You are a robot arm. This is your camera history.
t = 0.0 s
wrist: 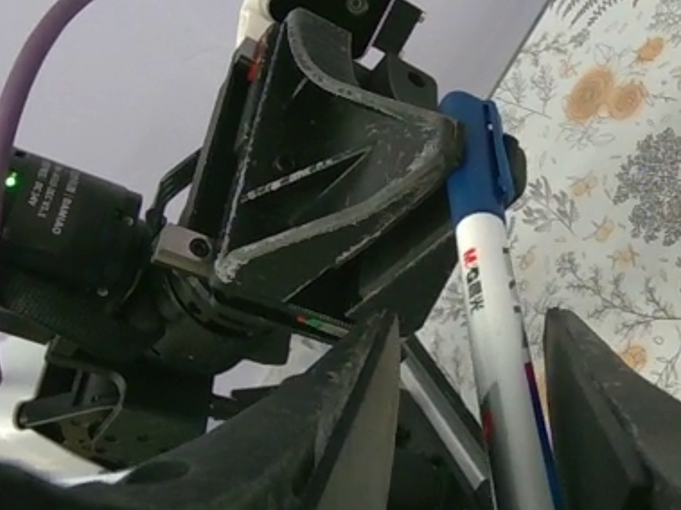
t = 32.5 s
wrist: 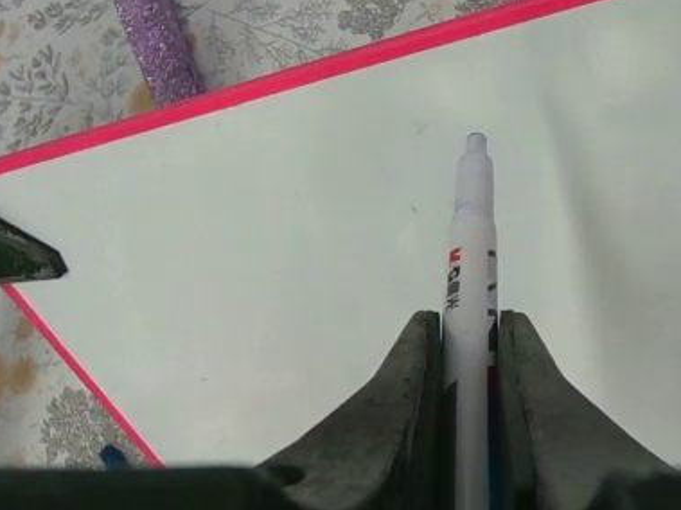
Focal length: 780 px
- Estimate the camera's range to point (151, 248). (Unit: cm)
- About 33.2 centimetres.
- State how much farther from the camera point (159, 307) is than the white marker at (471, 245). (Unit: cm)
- About 20.7 centimetres.
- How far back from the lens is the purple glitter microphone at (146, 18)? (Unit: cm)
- About 63.0 centimetres.
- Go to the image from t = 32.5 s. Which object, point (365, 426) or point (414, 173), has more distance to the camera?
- Point (414, 173).
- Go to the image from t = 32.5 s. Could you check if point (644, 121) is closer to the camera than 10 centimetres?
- No.
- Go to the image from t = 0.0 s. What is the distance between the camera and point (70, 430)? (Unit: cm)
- About 35.9 centimetres.
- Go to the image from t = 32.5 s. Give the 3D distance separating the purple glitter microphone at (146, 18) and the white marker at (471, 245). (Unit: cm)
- About 54.6 centimetres.
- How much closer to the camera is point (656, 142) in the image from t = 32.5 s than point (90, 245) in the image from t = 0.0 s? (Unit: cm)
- 6.2 centimetres.
